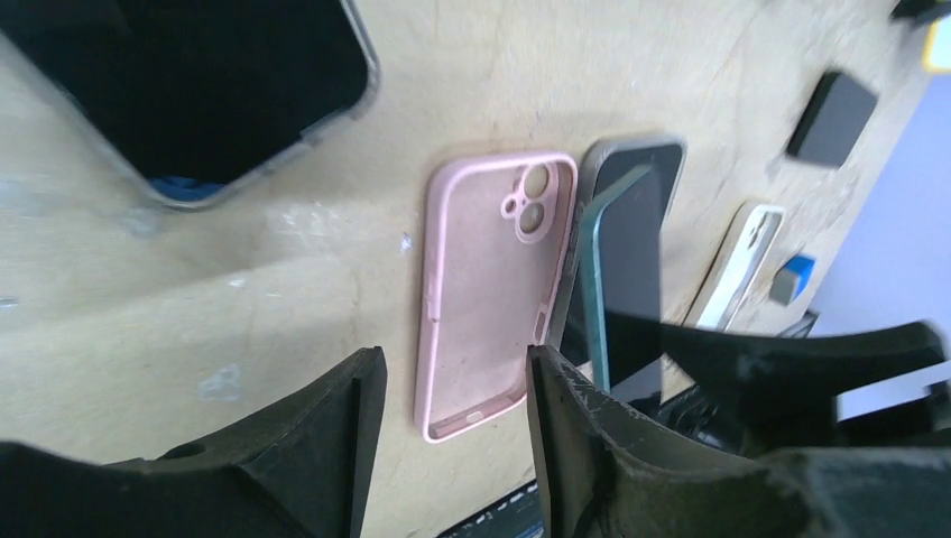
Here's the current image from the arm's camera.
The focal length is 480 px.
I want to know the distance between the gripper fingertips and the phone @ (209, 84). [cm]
9.9
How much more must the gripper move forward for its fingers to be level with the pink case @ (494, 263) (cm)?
7.9
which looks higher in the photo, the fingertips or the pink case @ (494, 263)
the pink case @ (494, 263)
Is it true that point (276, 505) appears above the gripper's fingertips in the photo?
no
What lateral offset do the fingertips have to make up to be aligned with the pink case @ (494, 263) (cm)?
right 1.3
